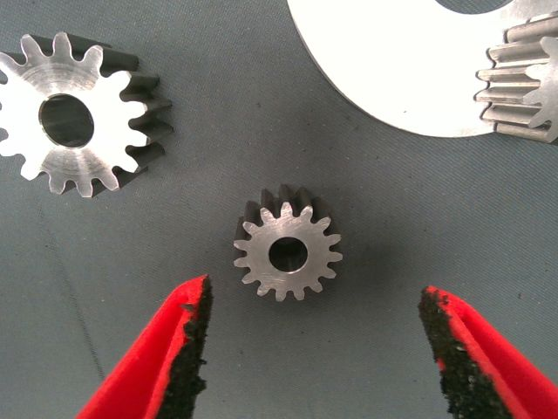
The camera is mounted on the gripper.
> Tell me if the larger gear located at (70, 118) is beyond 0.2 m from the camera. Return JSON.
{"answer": false}
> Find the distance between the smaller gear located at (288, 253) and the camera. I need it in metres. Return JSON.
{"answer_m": 0.142}
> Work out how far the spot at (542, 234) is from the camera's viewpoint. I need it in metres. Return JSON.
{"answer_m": 0.164}
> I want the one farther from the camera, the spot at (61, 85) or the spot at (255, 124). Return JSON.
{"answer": "spot at (255, 124)"}
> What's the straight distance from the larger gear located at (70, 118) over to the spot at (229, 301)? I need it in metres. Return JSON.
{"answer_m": 0.104}
